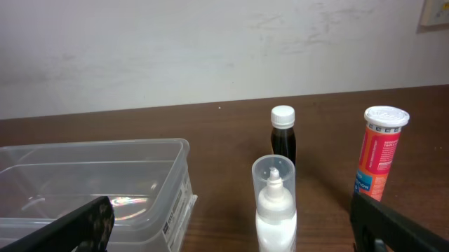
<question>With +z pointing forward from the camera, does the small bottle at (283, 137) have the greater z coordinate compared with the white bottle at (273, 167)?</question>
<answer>Yes.</answer>
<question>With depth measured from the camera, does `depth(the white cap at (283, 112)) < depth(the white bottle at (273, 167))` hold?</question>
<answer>No.</answer>
